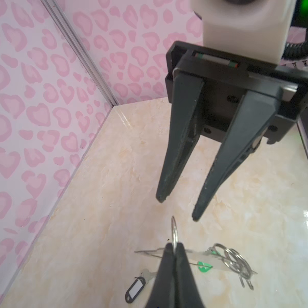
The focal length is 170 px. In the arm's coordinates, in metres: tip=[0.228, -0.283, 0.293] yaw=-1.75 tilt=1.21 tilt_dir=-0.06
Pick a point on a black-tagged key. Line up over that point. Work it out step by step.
Black-tagged key: pixel (135, 288)
Where the gripper would land: (223, 296)
Gap right in the picture ≈ -0.170 m
Gap up in the picture ≈ 0.019 m
Picture right, in the arm's axes = (cos(yaw), sin(yaw)) = (cos(-1.75), sin(-1.75)) = (-0.178, -0.984)
Picture up, in the arm's axes = (-sin(yaw), cos(yaw)) = (0.984, -0.178)
Move = gap right · picture right + gap up · picture up = -0.170 · (-0.178, -0.984) + 0.019 · (0.984, -0.178) = (0.049, 0.164) m
New position = tip + move = (0.228, -0.283) + (0.049, 0.164) = (0.277, -0.119) m
Distance to move = √(0.049² + 0.164²) = 0.171 m
Lined up before moving (within 0.02 m)? 0.171 ≥ 0.02, so no
